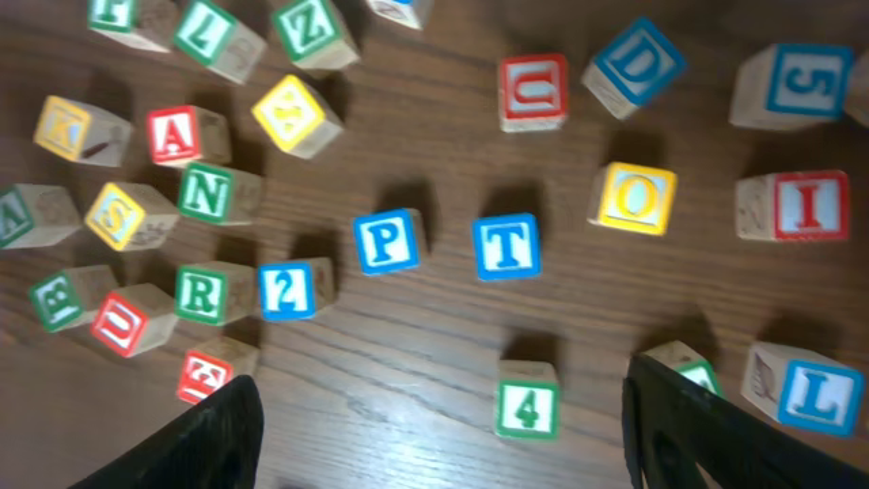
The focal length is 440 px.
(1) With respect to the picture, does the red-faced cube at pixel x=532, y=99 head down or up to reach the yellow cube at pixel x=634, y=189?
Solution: down
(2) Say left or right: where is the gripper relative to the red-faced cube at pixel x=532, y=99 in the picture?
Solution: left
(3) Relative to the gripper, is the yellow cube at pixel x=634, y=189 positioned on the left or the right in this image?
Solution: right
